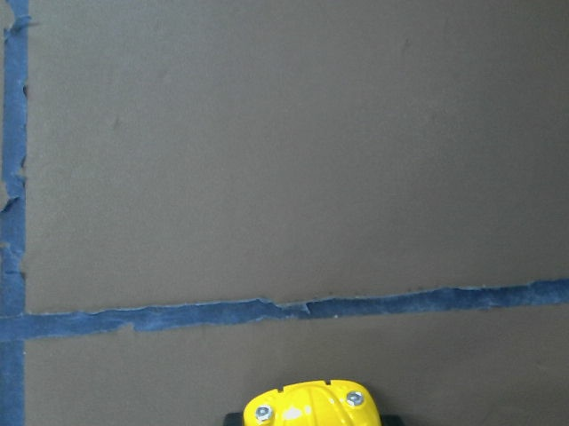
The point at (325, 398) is 0.022 m above the table.
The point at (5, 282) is 0.000 m above the table.
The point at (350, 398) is 0.021 m above the table.
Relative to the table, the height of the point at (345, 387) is 0.017 m.
